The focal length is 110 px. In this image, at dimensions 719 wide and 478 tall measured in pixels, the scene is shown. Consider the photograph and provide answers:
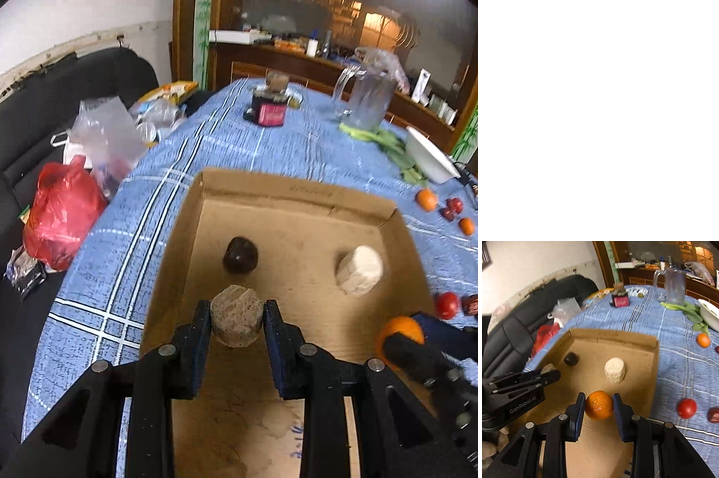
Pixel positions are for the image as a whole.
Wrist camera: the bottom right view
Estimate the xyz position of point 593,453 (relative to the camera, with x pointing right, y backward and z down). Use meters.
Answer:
(-0.009, -0.114, 0.128)

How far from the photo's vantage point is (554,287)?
0.865 m

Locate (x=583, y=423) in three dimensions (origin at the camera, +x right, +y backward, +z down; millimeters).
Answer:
(-25, -146, 95)

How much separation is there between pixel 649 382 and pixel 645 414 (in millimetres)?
61

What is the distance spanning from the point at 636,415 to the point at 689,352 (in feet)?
0.653

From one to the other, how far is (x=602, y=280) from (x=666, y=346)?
5.021 feet

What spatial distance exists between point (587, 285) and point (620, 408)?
1.276 metres

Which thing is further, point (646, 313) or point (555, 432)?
point (646, 313)

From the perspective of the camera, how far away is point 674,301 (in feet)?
0.943

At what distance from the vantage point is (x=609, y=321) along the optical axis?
29.5 centimetres

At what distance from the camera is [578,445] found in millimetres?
124

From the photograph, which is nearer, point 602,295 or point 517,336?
point 517,336

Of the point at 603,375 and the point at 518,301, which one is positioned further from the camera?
the point at 518,301

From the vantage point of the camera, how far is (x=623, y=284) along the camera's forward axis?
292mm

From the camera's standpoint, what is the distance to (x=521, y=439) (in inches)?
1.78

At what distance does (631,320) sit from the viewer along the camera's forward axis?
280 mm

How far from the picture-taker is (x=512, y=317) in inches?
27.89

